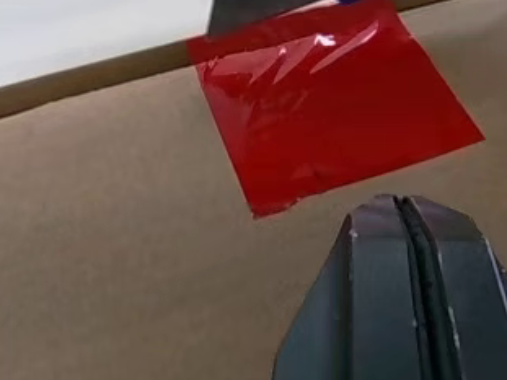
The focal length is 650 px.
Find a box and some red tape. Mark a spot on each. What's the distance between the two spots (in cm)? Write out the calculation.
Box: at (100, 305), depth ≈ 10.7 cm
Red tape: at (343, 103), depth ≈ 13.9 cm
Difference in the image plane ≈ 5.5 cm
Depth difference = 13.9 − 10.7 = 3.2 cm
Total distance = √(difference in the image plane² + depth difference²) = √(5.5² + 3.2²) = 6.4 cm
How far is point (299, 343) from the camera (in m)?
0.07
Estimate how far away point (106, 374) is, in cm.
10.0
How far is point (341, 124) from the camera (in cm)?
13.5
